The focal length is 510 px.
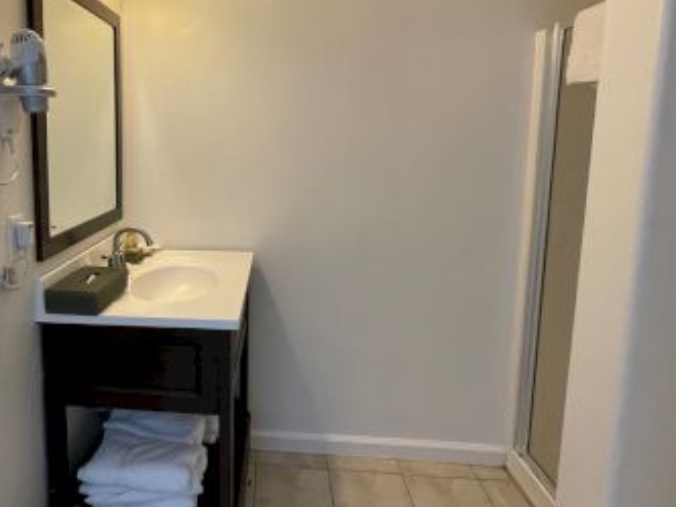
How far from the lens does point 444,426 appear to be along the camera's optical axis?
2.53 m

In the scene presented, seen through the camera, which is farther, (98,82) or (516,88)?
(516,88)

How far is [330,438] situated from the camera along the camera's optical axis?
247 centimetres

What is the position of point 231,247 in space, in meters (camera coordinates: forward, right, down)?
(2.24, -0.49, -0.03)

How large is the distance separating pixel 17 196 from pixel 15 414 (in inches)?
22.5

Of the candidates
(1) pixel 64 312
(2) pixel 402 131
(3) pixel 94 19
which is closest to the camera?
(1) pixel 64 312

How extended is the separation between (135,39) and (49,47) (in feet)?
2.63

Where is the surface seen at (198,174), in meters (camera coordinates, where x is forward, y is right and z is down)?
(2.15, -0.62, -0.35)

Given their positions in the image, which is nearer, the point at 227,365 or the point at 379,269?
the point at 227,365

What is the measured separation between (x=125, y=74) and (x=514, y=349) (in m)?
2.07

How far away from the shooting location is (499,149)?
89.7 inches

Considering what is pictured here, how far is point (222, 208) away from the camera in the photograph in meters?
2.20

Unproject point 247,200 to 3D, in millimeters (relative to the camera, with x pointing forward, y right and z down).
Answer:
(2200, -408, -235)

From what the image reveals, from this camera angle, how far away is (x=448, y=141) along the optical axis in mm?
2248

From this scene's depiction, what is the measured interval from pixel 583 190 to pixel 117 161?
1793mm

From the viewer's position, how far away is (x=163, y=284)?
1931mm

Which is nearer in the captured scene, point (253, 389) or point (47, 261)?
point (47, 261)

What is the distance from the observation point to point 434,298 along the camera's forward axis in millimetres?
2395

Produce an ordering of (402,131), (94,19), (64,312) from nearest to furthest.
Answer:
(64,312) → (94,19) → (402,131)

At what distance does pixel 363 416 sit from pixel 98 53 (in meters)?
1.91

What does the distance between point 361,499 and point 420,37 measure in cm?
189

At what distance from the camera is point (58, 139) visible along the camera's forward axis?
1353 mm

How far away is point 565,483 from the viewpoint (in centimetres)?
159
